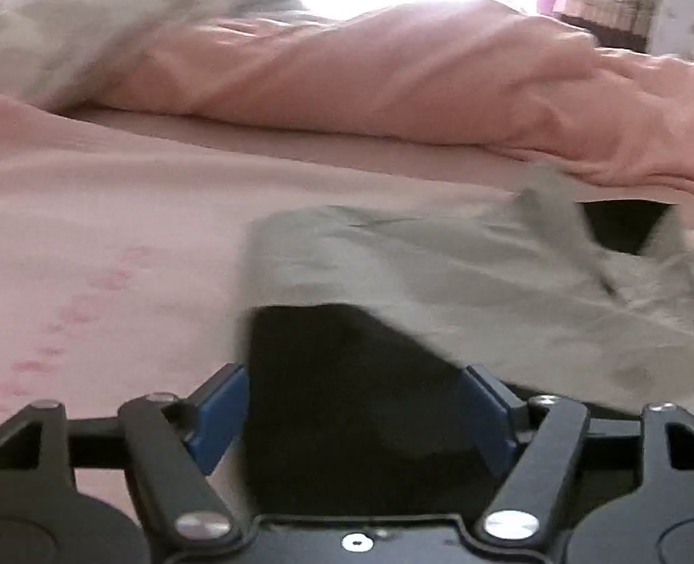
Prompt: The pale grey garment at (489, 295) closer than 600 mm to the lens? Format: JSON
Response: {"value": true}

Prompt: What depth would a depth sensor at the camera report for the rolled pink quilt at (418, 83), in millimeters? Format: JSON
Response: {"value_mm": 532}

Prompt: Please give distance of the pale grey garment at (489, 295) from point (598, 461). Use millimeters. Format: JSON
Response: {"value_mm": 230}

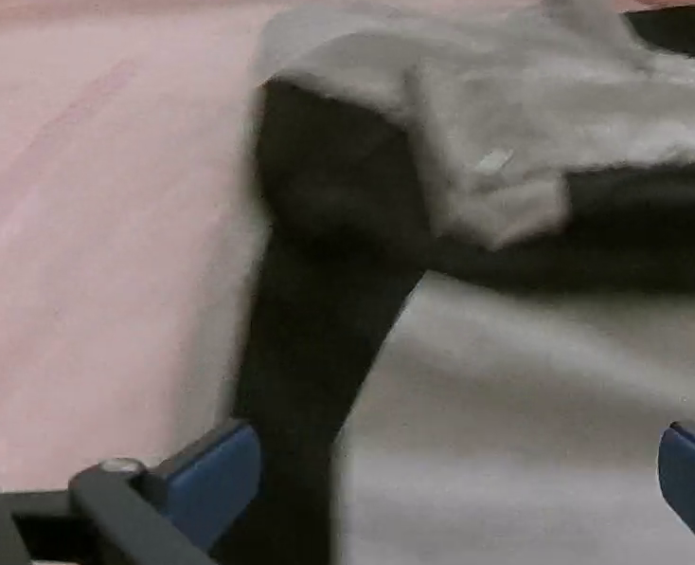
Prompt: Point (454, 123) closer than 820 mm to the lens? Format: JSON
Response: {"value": true}

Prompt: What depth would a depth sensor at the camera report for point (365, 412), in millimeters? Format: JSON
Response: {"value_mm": 210}

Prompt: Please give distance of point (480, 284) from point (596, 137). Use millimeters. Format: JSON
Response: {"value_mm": 127}

